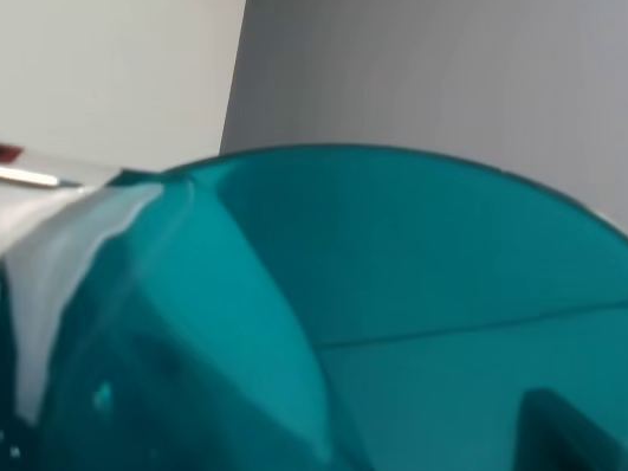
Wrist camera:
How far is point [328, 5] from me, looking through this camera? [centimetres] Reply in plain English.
In camera coordinates, point [328, 5] has a depth of 53.4 centimetres.
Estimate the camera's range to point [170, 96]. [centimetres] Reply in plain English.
Point [170, 96] lies at roughly 35.1 centimetres from the camera.
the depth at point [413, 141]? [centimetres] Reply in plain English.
Point [413, 141] is at a depth of 46.4 centimetres.
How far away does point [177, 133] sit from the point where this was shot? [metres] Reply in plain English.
From the viewpoint of this photo, point [177, 133] is 0.353 metres away.
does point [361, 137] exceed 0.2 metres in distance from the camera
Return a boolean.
true
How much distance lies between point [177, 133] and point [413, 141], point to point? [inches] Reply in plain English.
The distance of point [177, 133] from point [413, 141] is about 6.8 inches.
